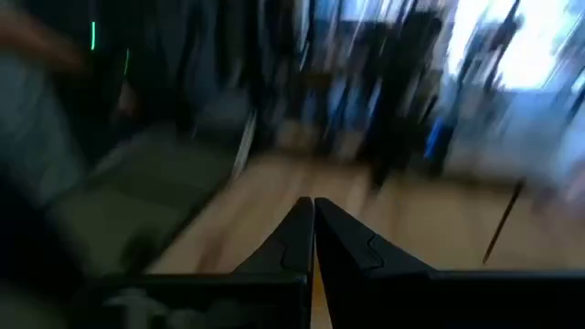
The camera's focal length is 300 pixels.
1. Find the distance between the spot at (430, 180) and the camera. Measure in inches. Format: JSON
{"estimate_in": 32}
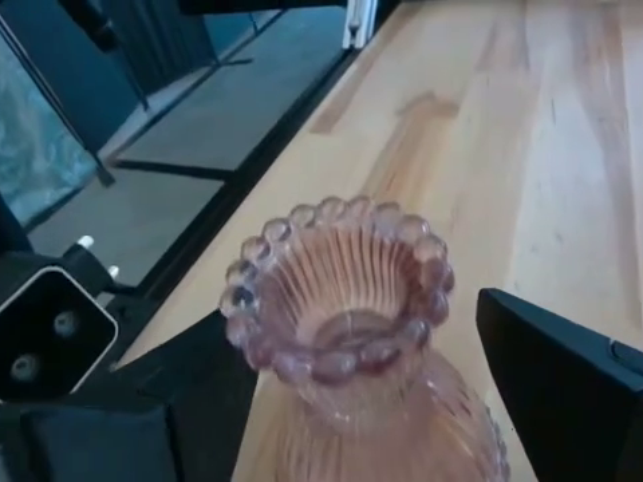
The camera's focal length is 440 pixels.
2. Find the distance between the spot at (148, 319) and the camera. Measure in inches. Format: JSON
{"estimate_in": 8}
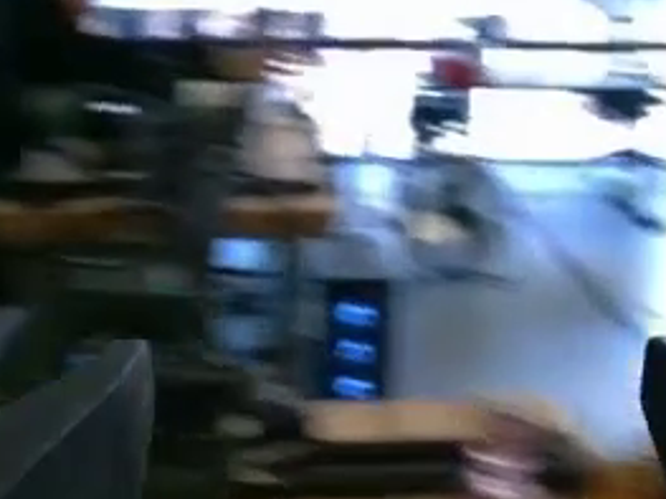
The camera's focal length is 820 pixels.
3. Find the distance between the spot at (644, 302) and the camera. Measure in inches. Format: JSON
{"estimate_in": 142}
